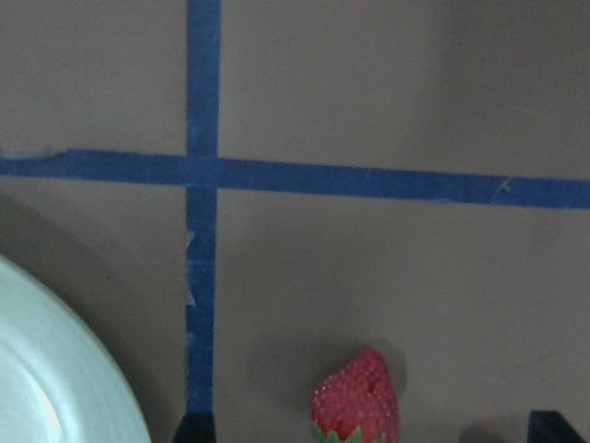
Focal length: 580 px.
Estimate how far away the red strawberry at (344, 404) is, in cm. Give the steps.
Physical size: about 3.0 cm
Endpoints: (311, 404), (396, 404)
Apparent size = 396 - 311 = 85 px
Depth = focal length * physical size / apparent size = 580 * 3.0 / 85 = 20.5 cm
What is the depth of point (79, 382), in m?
0.19
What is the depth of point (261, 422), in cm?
21.8
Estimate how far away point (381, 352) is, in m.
0.21
